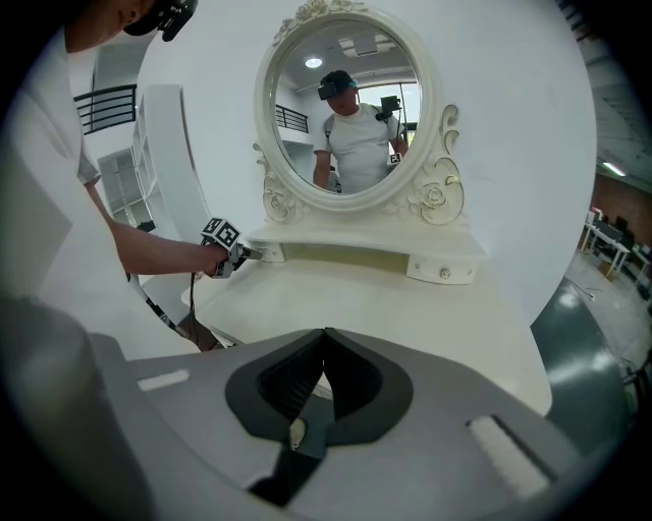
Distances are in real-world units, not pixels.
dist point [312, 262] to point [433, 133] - 19.7 inches
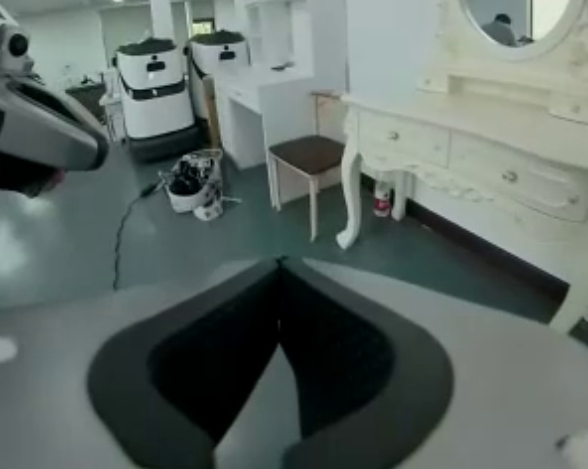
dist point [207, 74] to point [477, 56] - 97.4 inches
